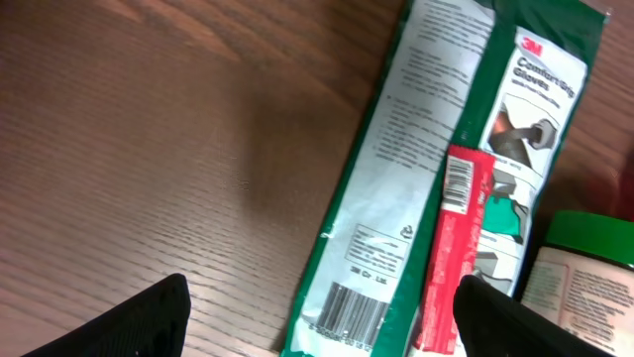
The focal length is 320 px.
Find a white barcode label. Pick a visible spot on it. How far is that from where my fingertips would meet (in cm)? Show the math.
Where the fingertips would meet: pixel (316, 292), depth ≈ 9.5 cm
White barcode label: pixel (459, 177), depth ≈ 19.4 cm
Forward = object depth - fingertip depth = 19.4 - 9.5 = 9.9 cm
Right of the fingertips ≈ 8.5 cm
Down from the fingertips ≈ -3.5 cm
Straight-line distance = √(forward² + right² + down²) = √(9.9² + 8.5² + (-3.5)²) = 13.5 cm
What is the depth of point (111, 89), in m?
0.18
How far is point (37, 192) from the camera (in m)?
0.18
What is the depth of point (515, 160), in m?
0.20
